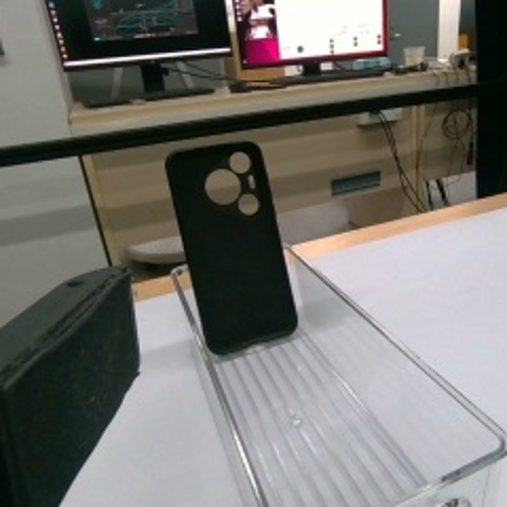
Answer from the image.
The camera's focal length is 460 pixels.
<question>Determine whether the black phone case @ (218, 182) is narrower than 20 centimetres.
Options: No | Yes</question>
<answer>Yes</answer>
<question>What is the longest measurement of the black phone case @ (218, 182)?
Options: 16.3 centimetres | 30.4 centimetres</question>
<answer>16.3 centimetres</answer>
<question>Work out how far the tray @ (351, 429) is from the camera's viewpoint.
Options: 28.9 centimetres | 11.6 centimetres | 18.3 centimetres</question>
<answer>28.9 centimetres</answer>
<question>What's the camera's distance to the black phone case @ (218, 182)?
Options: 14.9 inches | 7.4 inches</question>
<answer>14.9 inches</answer>
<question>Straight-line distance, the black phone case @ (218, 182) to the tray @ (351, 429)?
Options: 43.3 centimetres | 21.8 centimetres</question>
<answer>21.8 centimetres</answer>
